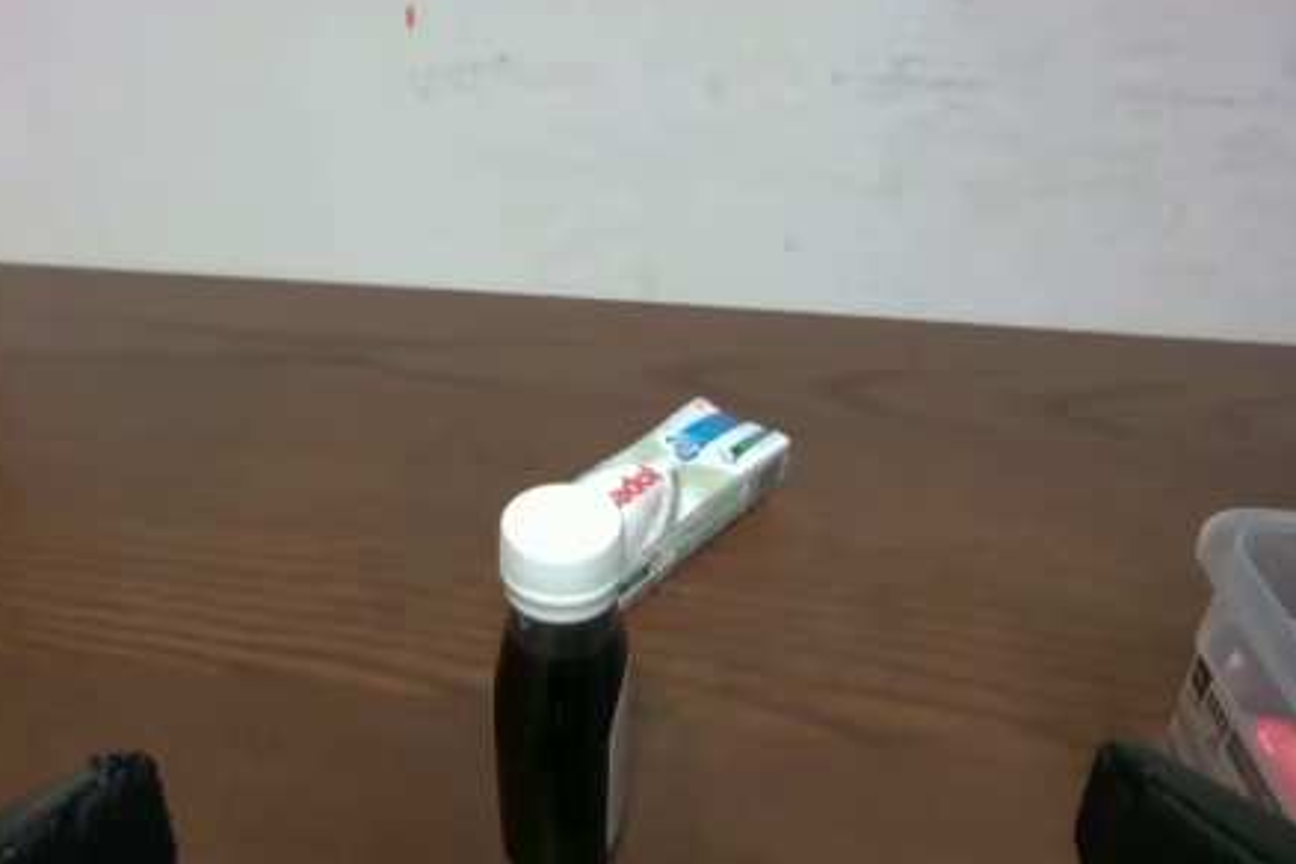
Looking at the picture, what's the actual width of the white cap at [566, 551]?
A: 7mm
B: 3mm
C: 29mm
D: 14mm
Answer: C: 29mm
